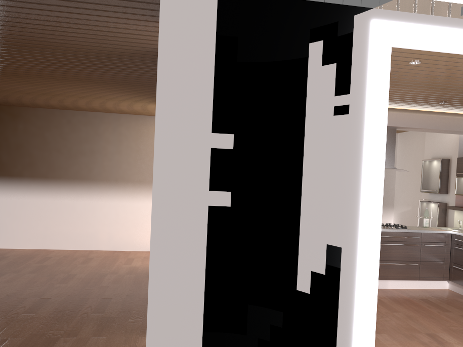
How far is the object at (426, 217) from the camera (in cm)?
713.6
